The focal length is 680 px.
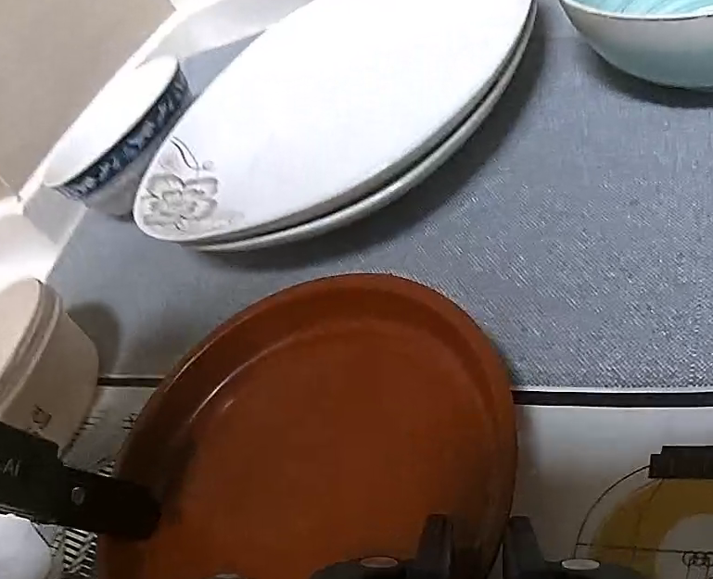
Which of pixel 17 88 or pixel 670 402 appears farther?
pixel 17 88

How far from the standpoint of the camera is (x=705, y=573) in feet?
0.447

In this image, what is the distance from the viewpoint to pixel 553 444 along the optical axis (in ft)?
0.597

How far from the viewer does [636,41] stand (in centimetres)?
21.9

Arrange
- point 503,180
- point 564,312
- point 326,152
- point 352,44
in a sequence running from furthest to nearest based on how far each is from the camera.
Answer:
1. point 352,44
2. point 326,152
3. point 503,180
4. point 564,312

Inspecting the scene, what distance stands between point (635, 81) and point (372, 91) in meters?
0.141

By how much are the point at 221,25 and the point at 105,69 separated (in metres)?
0.103

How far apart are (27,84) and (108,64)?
0.076m

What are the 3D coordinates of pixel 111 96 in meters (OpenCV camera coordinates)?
(-0.180, -0.141, 0.466)

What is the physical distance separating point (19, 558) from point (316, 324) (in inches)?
7.28

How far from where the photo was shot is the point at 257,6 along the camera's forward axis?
1.698 ft

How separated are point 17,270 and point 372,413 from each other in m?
0.450

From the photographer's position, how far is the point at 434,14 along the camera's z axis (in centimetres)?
35.9

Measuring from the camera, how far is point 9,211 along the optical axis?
475 mm

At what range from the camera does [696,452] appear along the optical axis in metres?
0.157

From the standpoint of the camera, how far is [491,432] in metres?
0.161

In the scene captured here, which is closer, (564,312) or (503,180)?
(564,312)

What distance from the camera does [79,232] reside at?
0.471 metres

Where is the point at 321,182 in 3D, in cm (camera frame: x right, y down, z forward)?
(-1.7, -4.9, 31.6)

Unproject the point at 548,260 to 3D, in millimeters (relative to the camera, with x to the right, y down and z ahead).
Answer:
(64, -10, 226)

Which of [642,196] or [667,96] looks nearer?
[642,196]

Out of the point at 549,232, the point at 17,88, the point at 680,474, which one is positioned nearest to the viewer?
the point at 680,474

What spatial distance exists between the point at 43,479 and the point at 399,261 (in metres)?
0.152
